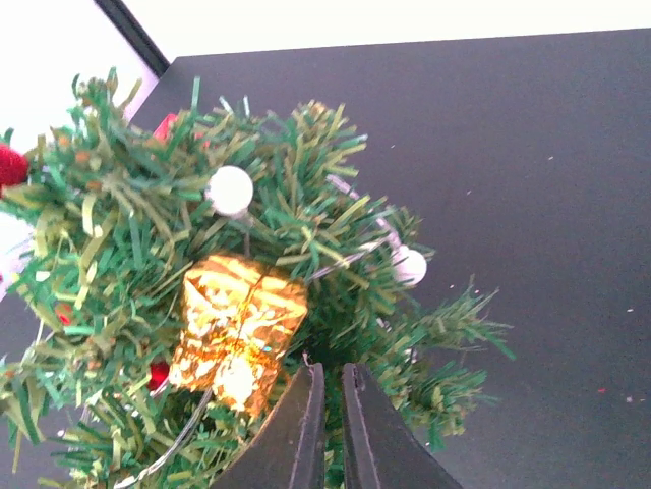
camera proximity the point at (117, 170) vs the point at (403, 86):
the point at (117, 170)
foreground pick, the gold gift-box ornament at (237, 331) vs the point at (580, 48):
the gold gift-box ornament at (237, 331)
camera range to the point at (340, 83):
54.0 centimetres
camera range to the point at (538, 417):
28.2 centimetres
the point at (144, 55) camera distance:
73.1 centimetres
